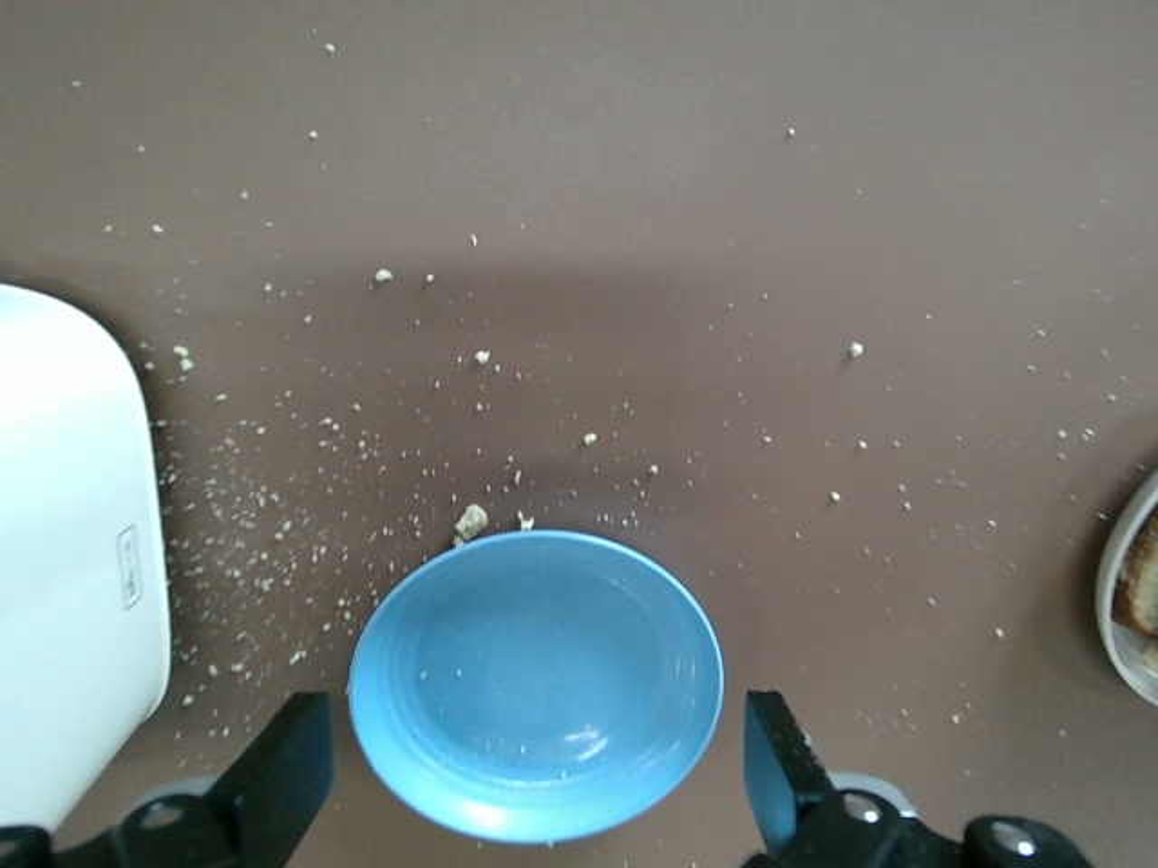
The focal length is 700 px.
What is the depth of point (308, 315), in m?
0.32
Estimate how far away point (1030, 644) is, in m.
0.42
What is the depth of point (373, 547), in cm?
36.2
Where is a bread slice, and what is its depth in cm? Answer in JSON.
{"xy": [1131, 574], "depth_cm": 37.8}
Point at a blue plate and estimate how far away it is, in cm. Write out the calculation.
Position in the image: (536, 679)
Opposite edges: (350, 687), (722, 687)
Size in the image = 722 − 350 = 372 px
True size ≈ 19.6 cm
Distance from the camera = focal length × true size / size in the image = 700 × 19.6 / 372 = 36.9 cm
